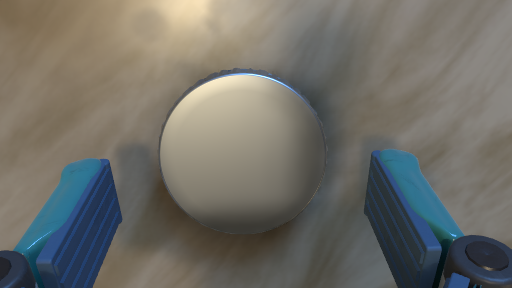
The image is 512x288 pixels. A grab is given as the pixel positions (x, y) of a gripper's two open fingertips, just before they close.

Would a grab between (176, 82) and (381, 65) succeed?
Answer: No

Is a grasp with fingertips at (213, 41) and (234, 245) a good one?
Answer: Yes

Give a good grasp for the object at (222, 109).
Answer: [[135, 145], [350, 152]]

